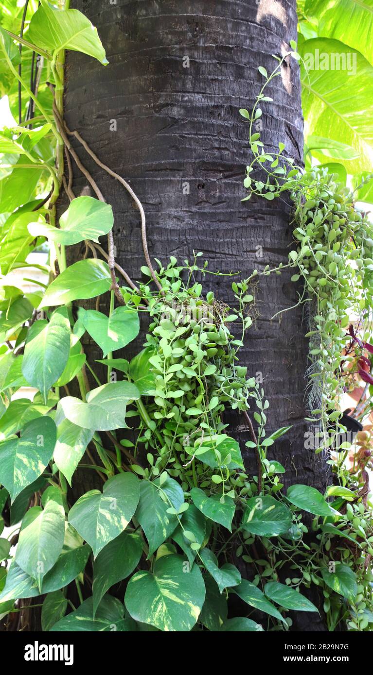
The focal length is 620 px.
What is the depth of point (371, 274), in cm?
141.6
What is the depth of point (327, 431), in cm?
141.3
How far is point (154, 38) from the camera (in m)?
1.366
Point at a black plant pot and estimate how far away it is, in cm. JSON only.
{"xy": [349, 428], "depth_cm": 155.7}
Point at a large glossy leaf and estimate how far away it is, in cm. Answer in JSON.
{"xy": [41, 536], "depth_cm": 117.1}
